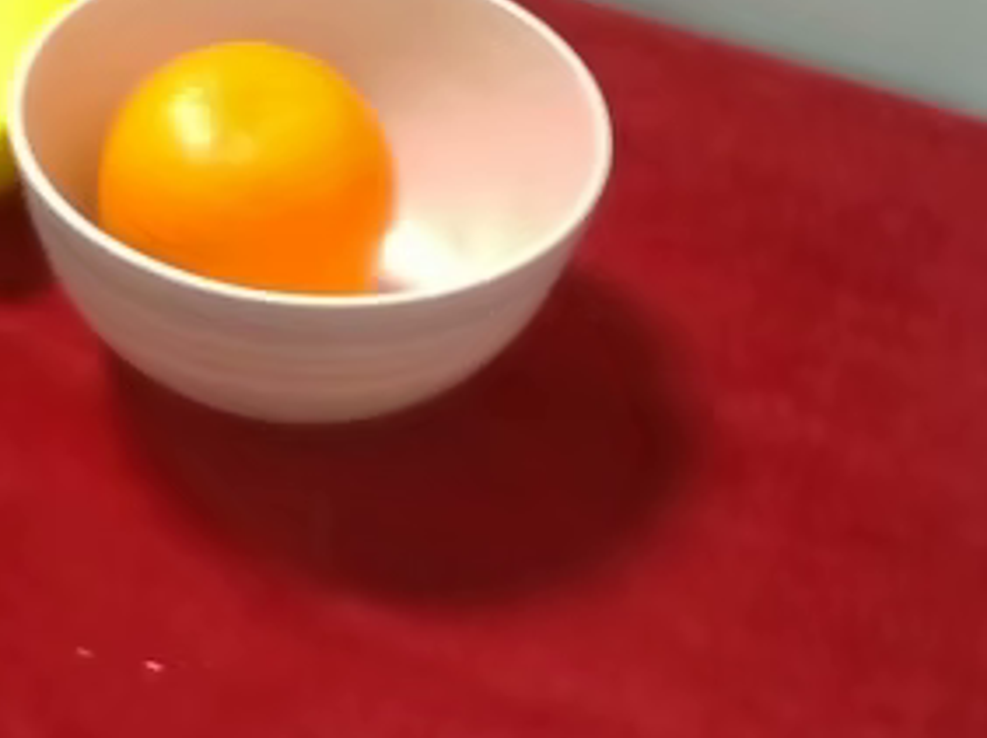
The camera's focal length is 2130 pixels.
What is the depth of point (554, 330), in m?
0.58
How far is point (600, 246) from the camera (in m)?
0.61
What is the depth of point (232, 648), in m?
0.50
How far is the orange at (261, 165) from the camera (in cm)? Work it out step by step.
Real size: about 7.3 cm
Edge pixels: (107, 135), (392, 192)
Apparent size = sqrt((392 - 107)^2 + (192 - 135)^2) = 291 px
Distance from the camera = focal length * real size / apparent size = 2130 * 7.3 / 291 = 53.4 cm
